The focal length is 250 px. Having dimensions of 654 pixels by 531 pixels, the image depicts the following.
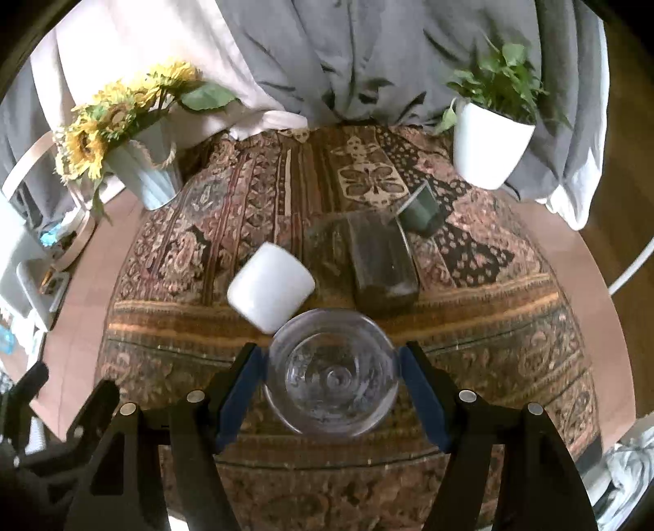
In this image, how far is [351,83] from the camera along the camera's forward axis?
0.35m

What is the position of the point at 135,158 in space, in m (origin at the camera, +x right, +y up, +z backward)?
(-0.320, 0.199, -0.283)

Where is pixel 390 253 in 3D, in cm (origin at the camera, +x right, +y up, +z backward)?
(5.8, 2.5, -23.3)

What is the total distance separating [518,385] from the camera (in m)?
0.19

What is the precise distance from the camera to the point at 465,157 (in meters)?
0.35

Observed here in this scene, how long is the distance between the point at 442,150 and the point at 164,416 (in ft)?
1.80

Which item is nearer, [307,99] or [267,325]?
[267,325]

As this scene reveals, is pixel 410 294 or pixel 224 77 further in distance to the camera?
pixel 224 77

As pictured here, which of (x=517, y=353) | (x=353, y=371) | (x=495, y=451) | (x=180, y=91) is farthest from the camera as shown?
(x=180, y=91)

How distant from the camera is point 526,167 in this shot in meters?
0.32

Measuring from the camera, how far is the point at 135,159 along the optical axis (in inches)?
11.22

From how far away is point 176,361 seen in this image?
233 mm

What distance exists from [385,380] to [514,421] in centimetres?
6.2

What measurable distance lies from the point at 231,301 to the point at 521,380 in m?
0.31

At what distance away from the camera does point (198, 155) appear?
0.45m

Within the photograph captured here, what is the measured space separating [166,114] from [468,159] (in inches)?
20.51

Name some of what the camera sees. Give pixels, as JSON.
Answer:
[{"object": "clear glass cup", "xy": [332, 375]}]

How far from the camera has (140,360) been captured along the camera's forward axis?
231 millimetres
